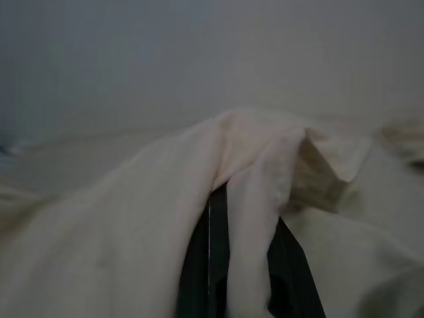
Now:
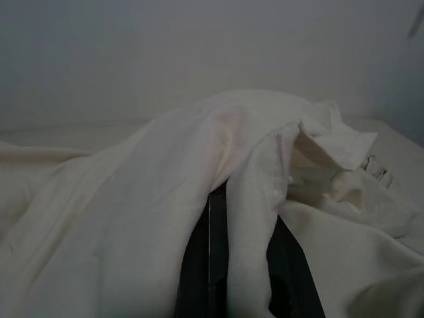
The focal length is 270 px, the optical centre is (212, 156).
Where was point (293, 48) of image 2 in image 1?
[329, 44]
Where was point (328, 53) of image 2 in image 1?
[369, 45]
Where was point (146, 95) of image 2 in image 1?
[182, 107]
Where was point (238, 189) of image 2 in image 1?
moved
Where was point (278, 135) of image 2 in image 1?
moved
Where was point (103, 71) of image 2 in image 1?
[142, 88]
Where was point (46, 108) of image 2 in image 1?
[92, 129]
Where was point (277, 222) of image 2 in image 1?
on the gripper
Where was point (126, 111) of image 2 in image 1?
[164, 125]
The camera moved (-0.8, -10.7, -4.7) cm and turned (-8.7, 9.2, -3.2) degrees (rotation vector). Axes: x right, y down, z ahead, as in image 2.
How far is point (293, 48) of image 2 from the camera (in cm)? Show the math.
Match in image 1: (329, 44)
Lens distortion: small
With the camera's turn undone = (329, 44) rotated by (8.7, -9.2, 3.2) degrees = (294, 7)
Parallax in y = 7 - 48 = -41 px
Pixels from centre = 7 - 156 = -149 px
Depth = (focal length * move down - pixels from centre * move ahead) / parallax = (270 * (-10.7) - (-149) * (-4.7)) / (-41) = (-2889 - 700.3) / (-41) = -3589.3 / (-41) = 87.5 cm
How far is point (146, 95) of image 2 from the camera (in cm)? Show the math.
Match in image 1: (182, 107)
Lens distortion: small
With the camera's turn undone = (182, 107) rotated by (8.7, -9.2, 3.2) degrees = (139, 58)
Parallax in y = 58 - 95 = -37 px
Pixels from centre = 58 - 156 = -98 px
Depth = (focal length * move down - pixels from centre * move ahead) / parallax = (270 * (-10.7) - (-98) * (-4.7)) / (-37) = (-2889 - 460.6) / (-37) = -3349.6 / (-37) = 90.5 cm
